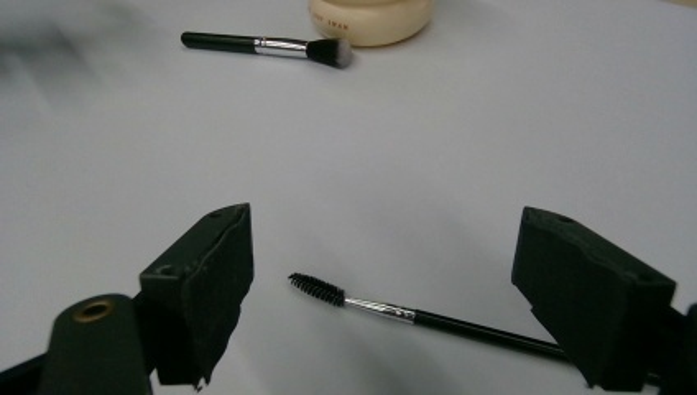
Q: Next: depth of the surface at (615, 111) minus depth of the surface at (336, 277). (Unit: cm) Just the number.
A: 5.4
Q: For the surface at (538, 362) and the surface at (638, 186), which is farther from the camera?
A: surface at (638, 186)
Q: What's the camera's distance to the surface at (83, 25) (cm)? Just the number.
A: 35.5
Q: What distance separates the surface at (285, 250) from the camera (cm)? Just the number.
A: 17.2
Q: Can you tell how far the surface at (618, 331) is from the camera (cm)? Just the number.
A: 6.6
Q: Let me check the distance from the surface at (538, 362) to the surface at (638, 186). (Unit: cm) Just the number.
A: 11.1
